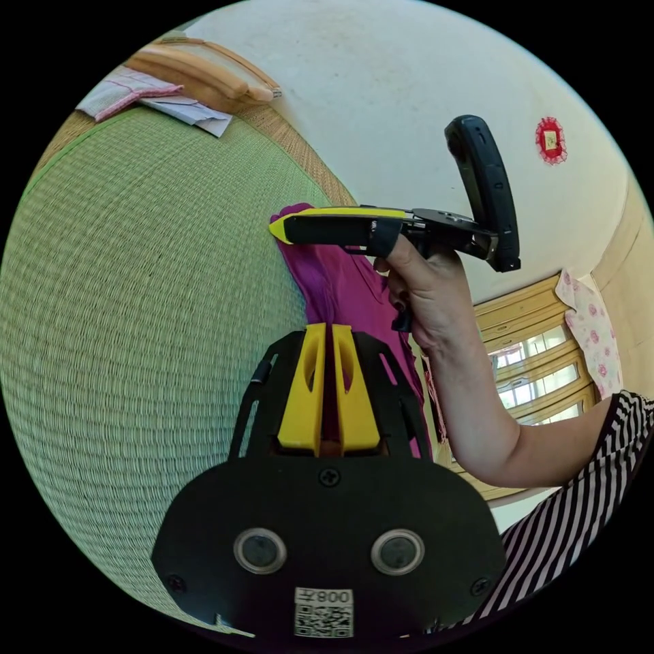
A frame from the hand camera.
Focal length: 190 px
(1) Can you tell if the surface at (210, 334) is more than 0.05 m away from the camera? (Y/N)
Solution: Y
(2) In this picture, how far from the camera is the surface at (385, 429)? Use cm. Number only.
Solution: 6.5
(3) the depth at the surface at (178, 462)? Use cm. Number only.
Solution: 7.6
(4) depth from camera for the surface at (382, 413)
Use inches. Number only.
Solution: 2.8
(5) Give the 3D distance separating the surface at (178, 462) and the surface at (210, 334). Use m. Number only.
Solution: 0.089
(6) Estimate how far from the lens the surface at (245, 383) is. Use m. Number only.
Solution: 0.136
